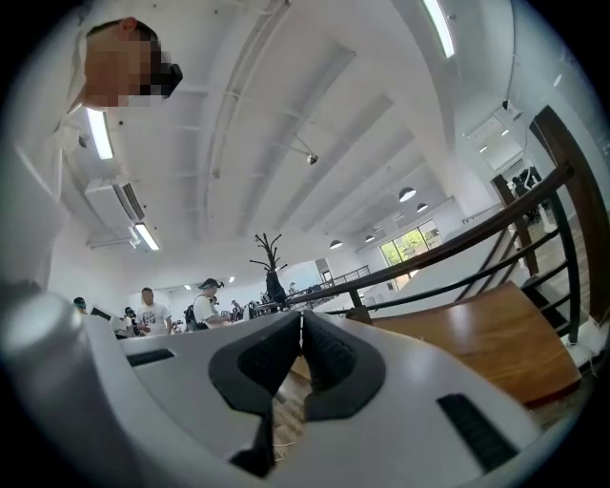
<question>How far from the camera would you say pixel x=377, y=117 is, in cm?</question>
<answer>239.7 centimeters</answer>
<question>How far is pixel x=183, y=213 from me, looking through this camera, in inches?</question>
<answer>126.0 inches</answer>
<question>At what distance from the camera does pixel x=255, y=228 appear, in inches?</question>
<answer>210.2 inches</answer>
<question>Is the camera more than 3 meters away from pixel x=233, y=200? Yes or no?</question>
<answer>Yes</answer>
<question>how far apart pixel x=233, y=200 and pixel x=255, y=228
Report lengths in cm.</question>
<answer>183.9 centimeters</answer>
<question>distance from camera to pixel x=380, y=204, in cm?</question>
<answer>598.6 centimeters</answer>
